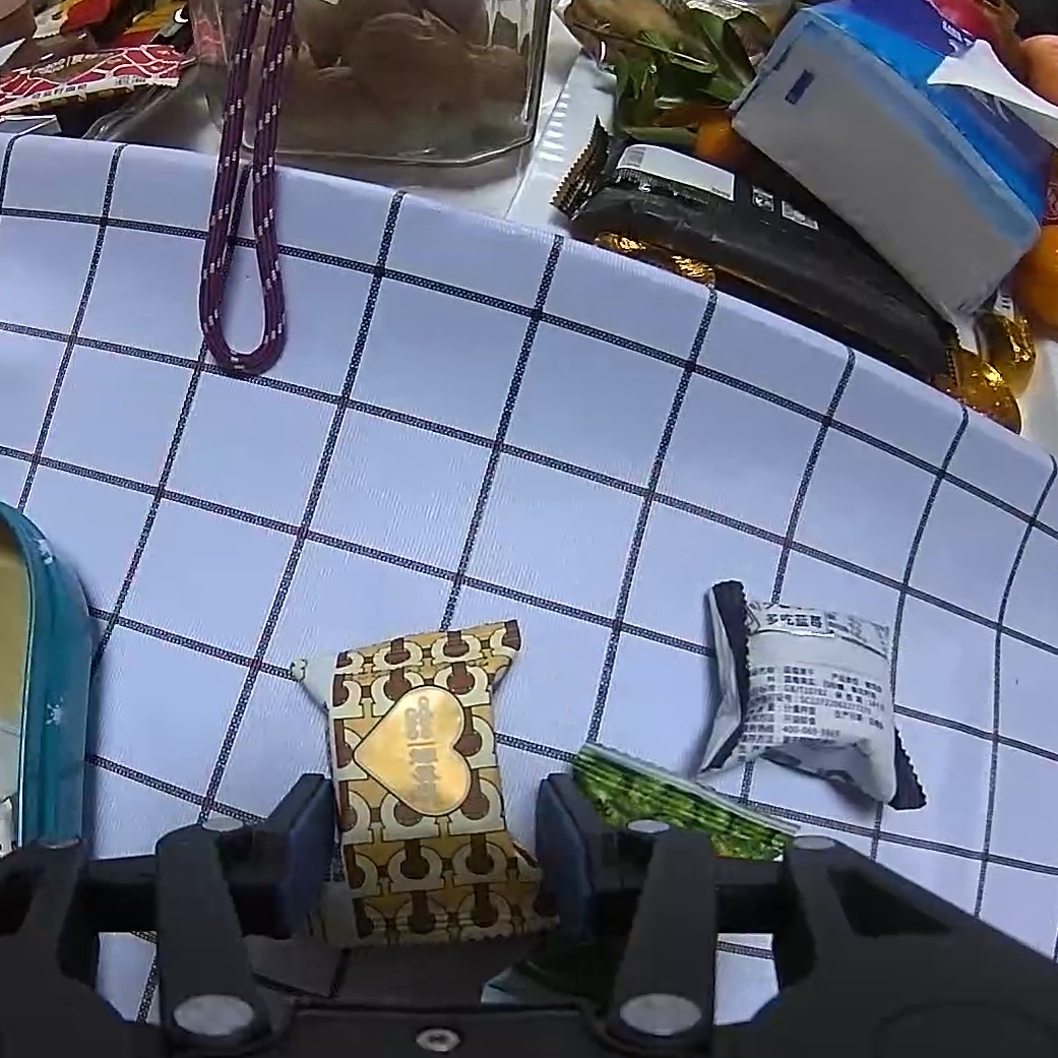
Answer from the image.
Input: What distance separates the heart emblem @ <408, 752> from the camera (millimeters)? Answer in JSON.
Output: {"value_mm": 154}
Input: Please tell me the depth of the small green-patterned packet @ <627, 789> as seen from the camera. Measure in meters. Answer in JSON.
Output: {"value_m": 0.156}
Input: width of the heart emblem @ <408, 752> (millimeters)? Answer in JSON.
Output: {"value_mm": 23}
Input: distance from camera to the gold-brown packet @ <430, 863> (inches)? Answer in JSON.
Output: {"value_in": 5.8}
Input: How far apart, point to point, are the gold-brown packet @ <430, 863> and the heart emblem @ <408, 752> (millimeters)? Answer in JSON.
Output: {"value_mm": 23}
